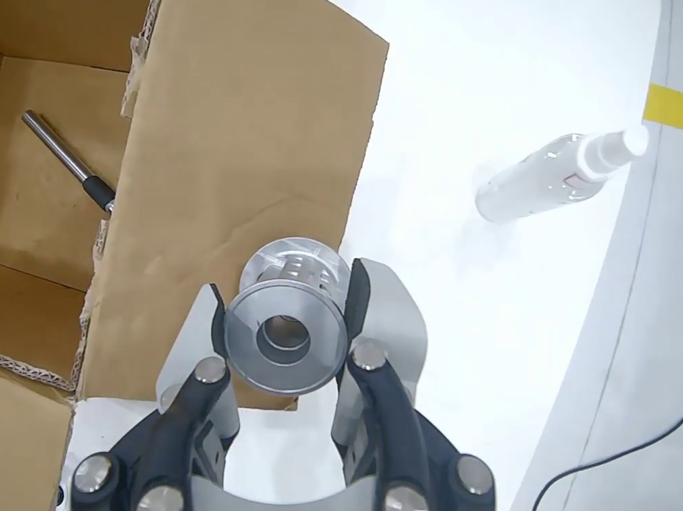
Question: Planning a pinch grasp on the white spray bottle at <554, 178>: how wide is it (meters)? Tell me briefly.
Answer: The physical width of the white spray bottle at <554, 178> comes out to 0.037 m.

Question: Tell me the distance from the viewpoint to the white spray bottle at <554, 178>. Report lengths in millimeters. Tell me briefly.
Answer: The range from the camera to the white spray bottle at <554, 178> is 177 mm.

